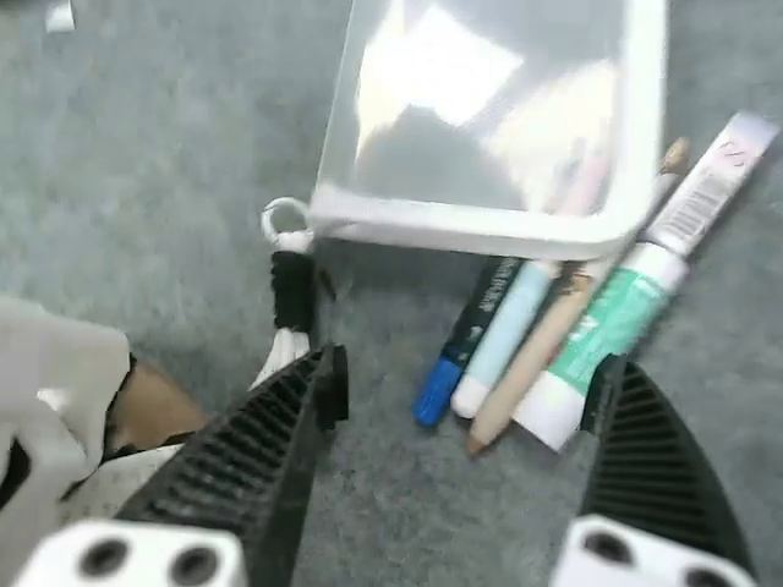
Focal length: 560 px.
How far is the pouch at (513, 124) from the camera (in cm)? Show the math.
Real size ≈ 13.0 cm
Endpoints: (330, 116), (661, 132)
Size in the image = √((661 − 330)² + (132 − 116)²) = 331 px
Depth = focal length × real size ÷ size in the image = 560 × 13.0 ÷ 331 = 22.0 cm
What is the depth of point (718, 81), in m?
0.21
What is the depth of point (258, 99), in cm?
25.1
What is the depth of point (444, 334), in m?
0.21
